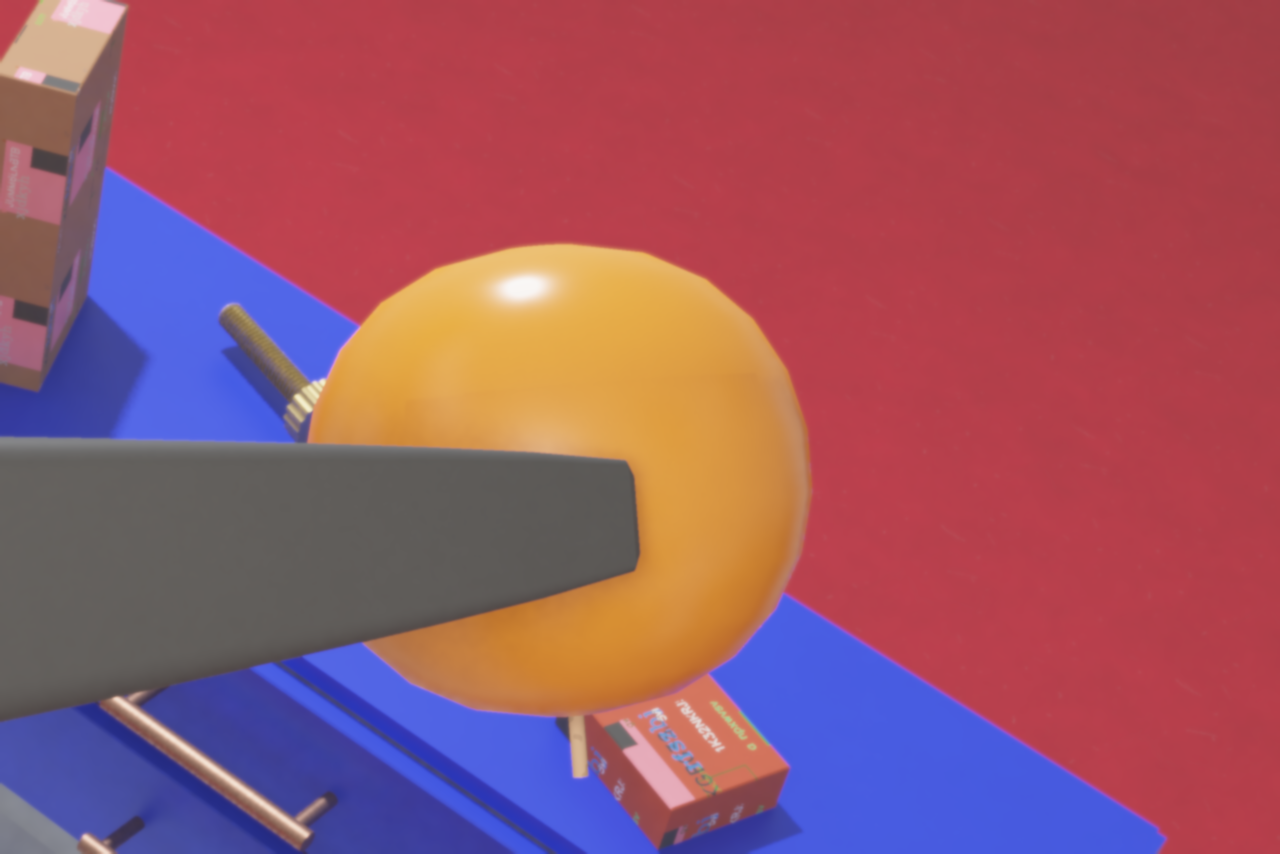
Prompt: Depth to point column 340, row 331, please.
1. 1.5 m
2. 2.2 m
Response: 1

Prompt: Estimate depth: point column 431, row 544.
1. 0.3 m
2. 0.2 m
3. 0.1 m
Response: 1

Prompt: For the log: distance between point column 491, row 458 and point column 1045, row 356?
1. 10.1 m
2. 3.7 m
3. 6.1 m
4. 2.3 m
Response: 4

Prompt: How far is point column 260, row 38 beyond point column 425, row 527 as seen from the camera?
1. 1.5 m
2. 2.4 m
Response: 2

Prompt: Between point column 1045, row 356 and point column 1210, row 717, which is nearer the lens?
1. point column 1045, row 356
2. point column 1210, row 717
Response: 2

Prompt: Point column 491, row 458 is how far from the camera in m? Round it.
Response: 0.4 m

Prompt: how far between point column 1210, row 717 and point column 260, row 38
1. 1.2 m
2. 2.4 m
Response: 1

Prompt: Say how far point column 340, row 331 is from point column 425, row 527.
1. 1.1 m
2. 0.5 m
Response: 1

